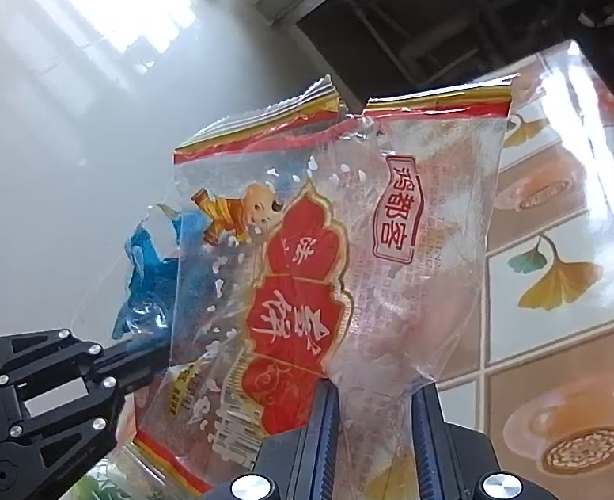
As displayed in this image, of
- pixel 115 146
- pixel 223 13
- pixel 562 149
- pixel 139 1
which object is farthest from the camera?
pixel 223 13

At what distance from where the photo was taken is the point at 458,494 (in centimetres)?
7.2

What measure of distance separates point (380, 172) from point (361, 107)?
4.165 feet

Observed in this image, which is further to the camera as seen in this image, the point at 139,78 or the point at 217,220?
the point at 139,78

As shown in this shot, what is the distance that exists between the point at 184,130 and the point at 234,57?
0.285m

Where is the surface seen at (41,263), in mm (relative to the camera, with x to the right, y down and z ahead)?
(-358, 13, 586)

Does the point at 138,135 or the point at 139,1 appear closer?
the point at 138,135

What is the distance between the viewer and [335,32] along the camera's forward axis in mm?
1371

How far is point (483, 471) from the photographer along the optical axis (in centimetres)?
7.8

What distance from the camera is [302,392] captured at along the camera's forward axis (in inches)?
5.08

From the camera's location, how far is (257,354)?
0.473 ft

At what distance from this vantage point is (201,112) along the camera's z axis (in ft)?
2.989

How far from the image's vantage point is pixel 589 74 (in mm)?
400

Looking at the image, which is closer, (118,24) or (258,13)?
(118,24)

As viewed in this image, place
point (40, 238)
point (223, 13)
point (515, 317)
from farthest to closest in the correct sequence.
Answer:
point (223, 13), point (40, 238), point (515, 317)

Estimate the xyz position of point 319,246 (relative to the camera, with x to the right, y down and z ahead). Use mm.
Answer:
(3, -1, 136)

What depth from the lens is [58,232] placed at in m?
0.620

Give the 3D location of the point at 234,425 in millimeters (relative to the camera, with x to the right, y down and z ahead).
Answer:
(-24, 54, 144)

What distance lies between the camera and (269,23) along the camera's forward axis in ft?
3.927

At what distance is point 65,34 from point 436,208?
2.770 feet

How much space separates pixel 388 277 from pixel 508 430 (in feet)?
0.448

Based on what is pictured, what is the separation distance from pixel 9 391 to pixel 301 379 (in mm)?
204

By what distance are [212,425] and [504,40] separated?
1521 millimetres
